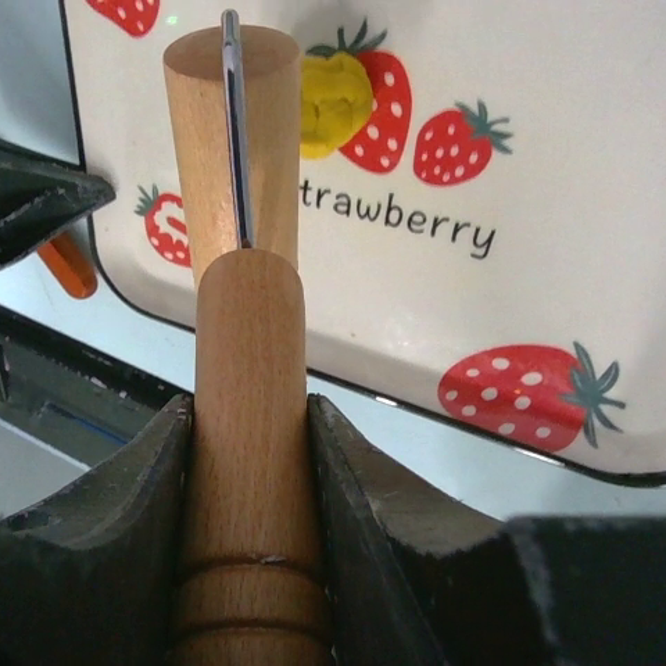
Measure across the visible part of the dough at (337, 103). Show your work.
Physical size ~ 4.0 cm
Edges: (337, 53), (337, 149)
Apparent size = 149 - 53 = 96 px
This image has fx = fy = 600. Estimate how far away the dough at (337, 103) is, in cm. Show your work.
Distance = focal length * physical size / apparent size = 600 * 4.0 / 96 = 25.0 cm
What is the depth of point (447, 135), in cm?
25.7
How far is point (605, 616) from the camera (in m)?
0.031
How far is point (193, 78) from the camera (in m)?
0.161
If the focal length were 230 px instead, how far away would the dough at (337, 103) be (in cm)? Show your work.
Distance = focal length * physical size / apparent size = 230 * 4.0 / 96 = 9.6 cm
